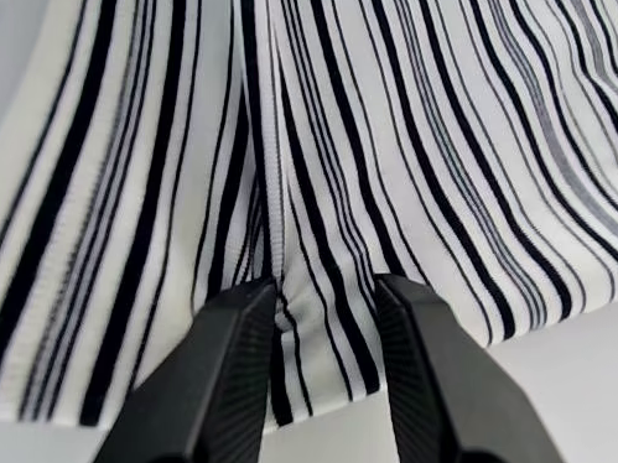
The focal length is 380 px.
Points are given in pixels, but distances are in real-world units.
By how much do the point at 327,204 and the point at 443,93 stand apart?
0.058 m

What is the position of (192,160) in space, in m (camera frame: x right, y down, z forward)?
(-0.032, -0.019, 0.106)

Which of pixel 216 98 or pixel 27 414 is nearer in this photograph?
pixel 27 414

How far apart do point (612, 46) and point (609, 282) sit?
10.0 cm

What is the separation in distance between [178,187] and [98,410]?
0.055 metres

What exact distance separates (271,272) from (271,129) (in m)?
0.041

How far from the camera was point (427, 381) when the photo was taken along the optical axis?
6.0cm

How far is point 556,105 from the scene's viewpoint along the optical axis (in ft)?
0.424

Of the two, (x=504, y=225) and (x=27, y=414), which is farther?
(x=504, y=225)

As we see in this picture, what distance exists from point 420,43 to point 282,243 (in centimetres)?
8.6

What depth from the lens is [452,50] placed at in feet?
0.430

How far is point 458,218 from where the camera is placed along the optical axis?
0.379 feet

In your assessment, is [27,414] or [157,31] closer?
[27,414]

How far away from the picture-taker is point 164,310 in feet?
0.300

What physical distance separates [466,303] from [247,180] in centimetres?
7.3

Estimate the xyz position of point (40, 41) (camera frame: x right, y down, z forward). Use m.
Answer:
(-0.074, -0.052, 0.111)

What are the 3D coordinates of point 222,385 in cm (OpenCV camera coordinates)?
(-1.4, 2.5, 6.1)

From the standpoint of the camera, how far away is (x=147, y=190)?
3.93 inches

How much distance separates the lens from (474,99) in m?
0.127

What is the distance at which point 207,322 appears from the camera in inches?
2.83

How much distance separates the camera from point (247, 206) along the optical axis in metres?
0.107
